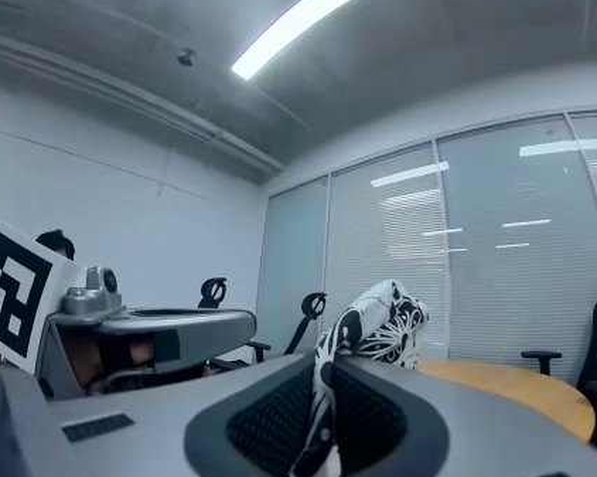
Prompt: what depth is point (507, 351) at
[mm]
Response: 785 millimetres.

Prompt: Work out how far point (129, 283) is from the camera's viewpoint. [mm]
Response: 1889 millimetres.

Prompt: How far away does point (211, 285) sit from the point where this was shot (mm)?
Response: 1269 millimetres.

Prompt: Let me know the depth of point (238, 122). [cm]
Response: 277.2 centimetres.

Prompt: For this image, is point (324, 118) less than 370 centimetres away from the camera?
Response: Yep.

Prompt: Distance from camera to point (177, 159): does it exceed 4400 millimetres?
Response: Nope.

